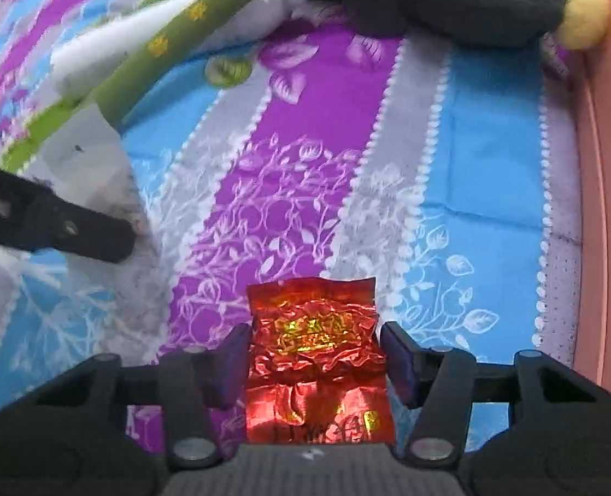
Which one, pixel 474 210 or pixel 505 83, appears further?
pixel 505 83

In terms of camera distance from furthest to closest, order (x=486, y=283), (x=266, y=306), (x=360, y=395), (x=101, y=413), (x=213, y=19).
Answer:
1. (x=213, y=19)
2. (x=486, y=283)
3. (x=266, y=306)
4. (x=360, y=395)
5. (x=101, y=413)

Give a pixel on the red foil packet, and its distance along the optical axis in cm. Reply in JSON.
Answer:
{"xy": [316, 346], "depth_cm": 13.5}

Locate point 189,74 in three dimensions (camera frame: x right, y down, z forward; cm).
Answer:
(-9.4, -14.0, 29.7)

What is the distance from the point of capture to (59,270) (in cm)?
22.8

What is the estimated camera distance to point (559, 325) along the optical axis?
0.582ft

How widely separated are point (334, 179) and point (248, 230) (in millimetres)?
57

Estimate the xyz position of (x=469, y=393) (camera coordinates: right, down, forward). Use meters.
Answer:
(0.032, 0.029, 0.073)

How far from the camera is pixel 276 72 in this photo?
285mm

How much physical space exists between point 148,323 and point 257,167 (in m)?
0.112

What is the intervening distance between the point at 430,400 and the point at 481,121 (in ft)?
0.758

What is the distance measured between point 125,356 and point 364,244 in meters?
0.142

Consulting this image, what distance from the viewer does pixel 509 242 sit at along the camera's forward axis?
0.663 feet

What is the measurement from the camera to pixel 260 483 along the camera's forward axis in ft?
0.164

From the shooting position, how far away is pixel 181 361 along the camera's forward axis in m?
0.088

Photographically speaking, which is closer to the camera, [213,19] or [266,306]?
[266,306]

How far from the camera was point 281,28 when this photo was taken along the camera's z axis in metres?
0.308

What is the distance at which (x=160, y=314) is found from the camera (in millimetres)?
208
